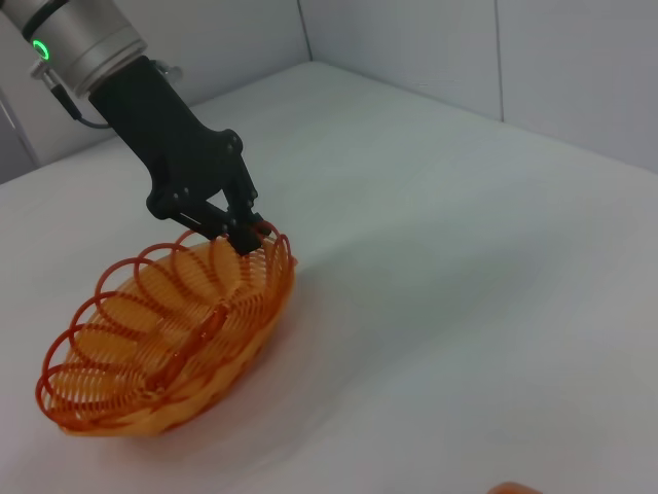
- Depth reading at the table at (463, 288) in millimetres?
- Approx. 406 millimetres
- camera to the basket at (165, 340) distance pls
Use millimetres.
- Approx. 404 millimetres
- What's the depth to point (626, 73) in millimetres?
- Approx. 451 millimetres
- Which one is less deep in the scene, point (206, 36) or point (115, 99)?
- Point (115, 99)
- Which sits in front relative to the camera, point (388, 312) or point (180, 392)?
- Point (180, 392)
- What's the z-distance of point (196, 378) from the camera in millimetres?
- Approx. 345 millimetres
